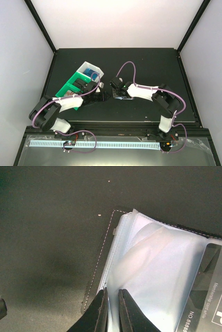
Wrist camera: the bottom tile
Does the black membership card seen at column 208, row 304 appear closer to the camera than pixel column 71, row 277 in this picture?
Yes
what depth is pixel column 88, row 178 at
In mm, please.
Close to 124 mm.
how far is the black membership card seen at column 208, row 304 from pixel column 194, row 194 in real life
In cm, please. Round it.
~9 cm
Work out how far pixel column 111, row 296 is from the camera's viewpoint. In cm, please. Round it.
That's 11 cm.
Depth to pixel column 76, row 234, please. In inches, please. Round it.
Approximately 5 in.
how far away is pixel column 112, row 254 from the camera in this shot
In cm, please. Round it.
About 11 cm.
